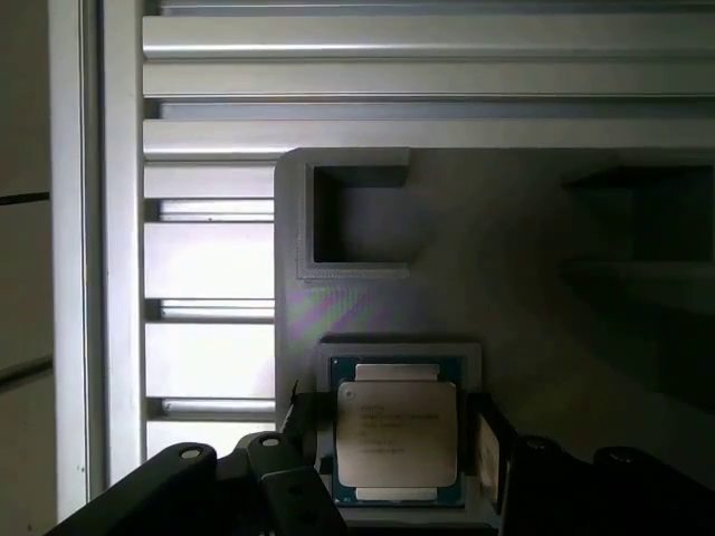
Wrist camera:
As the crow flies, the cpu at (397,433) to the spot at pixel (74,69) is 185 mm.
The scene depth at the cpu at (397,433) is 153 mm.
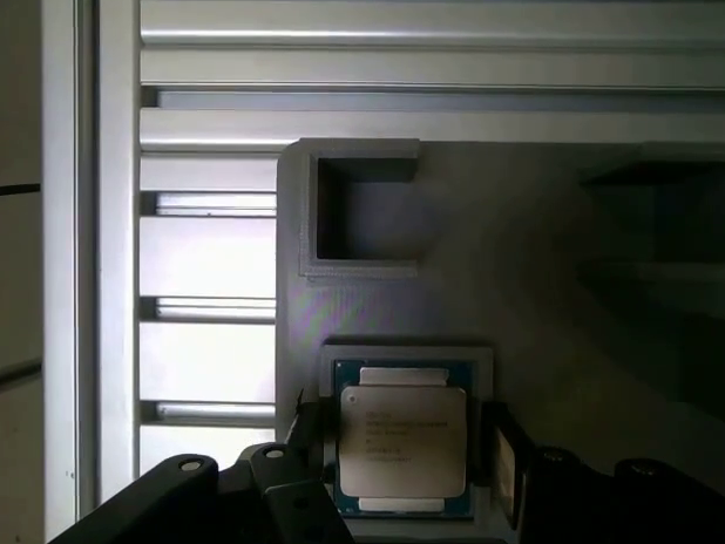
As the crow flies, the cpu at (404,441) to the spot at pixel (320,31) is 149 mm.
The scene depth at the spot at pixel (196,371) is 175 mm.
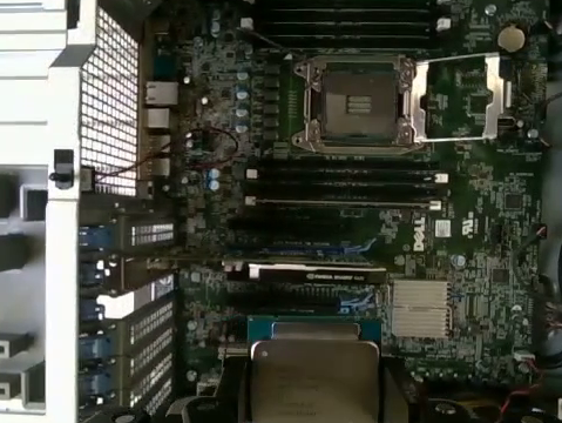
As the crow flies, the cpu at (313,396) to the spot at pixel (404,26) is 308 mm.
The scene depth at the cpu at (313,396) is 153 mm.
